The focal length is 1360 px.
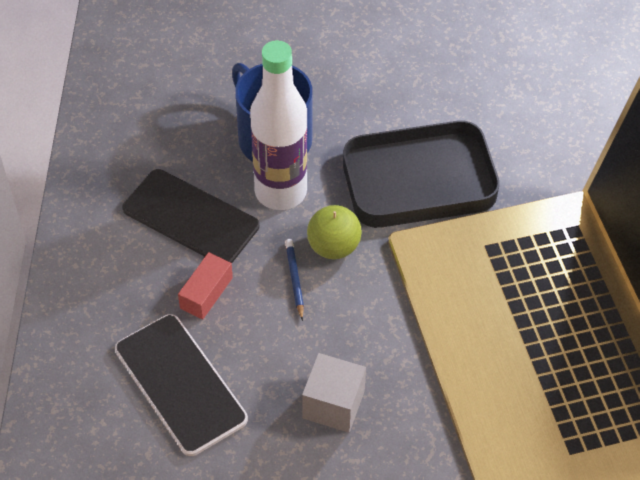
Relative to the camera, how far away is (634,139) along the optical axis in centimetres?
142.7

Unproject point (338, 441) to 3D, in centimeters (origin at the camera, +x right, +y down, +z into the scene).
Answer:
(1.9, 20.5, 138.2)

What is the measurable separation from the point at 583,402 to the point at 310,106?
1.467ft

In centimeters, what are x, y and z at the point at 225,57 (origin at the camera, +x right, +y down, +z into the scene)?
(-11.7, -22.5, 167.9)

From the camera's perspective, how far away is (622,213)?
1.469 metres

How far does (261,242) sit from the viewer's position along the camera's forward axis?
1.521 meters

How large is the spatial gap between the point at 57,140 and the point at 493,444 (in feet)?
2.058

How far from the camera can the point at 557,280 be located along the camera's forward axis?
4.854 ft

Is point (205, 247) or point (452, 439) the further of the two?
point (205, 247)

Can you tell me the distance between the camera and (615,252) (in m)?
1.494

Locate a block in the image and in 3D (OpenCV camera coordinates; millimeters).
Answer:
(205, 286), at (-122, 50, 1452)

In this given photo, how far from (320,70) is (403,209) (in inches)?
9.15

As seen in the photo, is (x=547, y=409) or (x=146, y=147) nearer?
(x=547, y=409)

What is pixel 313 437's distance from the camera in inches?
54.50

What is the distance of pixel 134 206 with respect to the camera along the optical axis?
5.047ft

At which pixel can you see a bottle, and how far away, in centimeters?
[279,133], 143.4 centimeters

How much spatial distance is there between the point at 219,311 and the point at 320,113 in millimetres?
300

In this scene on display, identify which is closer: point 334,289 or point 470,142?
point 334,289

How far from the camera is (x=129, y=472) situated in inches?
53.57
